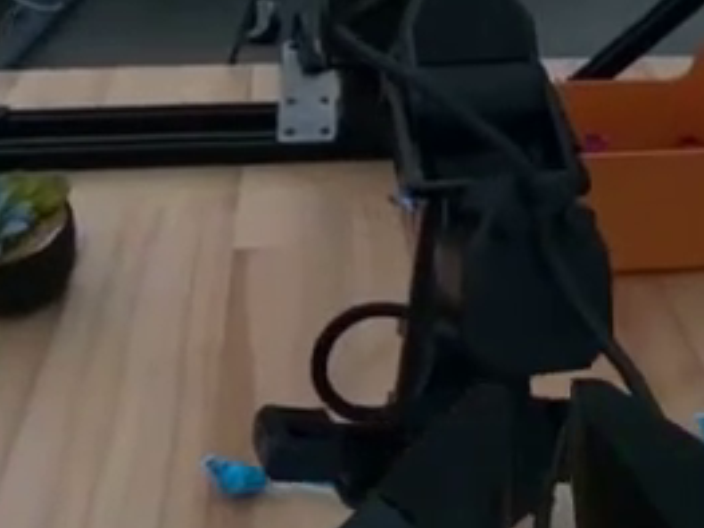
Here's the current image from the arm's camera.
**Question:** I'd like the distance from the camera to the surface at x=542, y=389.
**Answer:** roughly 530 millimeters

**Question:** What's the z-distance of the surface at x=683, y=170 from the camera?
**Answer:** roughly 560 millimeters

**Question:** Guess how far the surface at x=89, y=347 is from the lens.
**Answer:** roughly 603 millimeters

